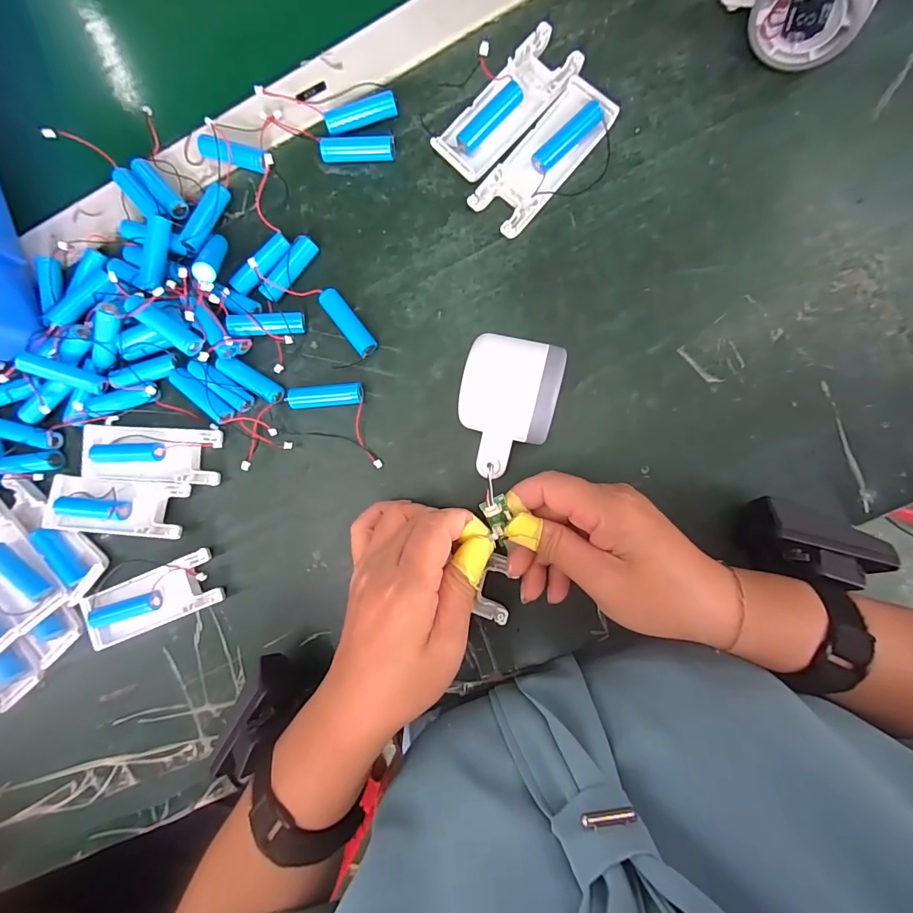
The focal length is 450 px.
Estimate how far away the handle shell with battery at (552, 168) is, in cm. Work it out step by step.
Endpoints: (614, 102), (501, 233)
Real span ~ 11.4 cm
Span in pixels = sqrt((614 - 501)**2 + (233 - 102)**2) = 173 px
Distance from the camera = focal length * real span / span in pixels = 450 * 11.4 / 173 = 29.7 cm
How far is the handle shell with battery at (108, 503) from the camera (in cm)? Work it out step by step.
Endpoints: (43, 515), (181, 528)
Real span ~ 10.0 cm
Span in pixels = sqrt((181 - 43)**2 + (528 - 515)**2) = 139 px
Distance from the camera = focal length * real span / span in pixels = 450 * 10.0 / 139 = 32.4 cm
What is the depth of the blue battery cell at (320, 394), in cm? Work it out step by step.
Endpoints: (285, 399), (363, 393)
Real span ~ 5.5 cm
Span in pixels = sqrt((363 - 285)**2 + (399 - 393)**2) = 78 px
Distance from the camera = focal length * real span / span in pixels = 450 * 5.5 / 78 = 31.7 cm
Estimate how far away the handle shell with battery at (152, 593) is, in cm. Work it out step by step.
Endpoints: (90, 642), (221, 588)
Real span ~ 10.3 cm
Span in pixels = sqrt((221 - 90)**2 + (642 - 588)**2) = 142 px
Distance from the camera = focal length * real span / span in pixels = 450 * 10.3 / 142 = 32.6 cm
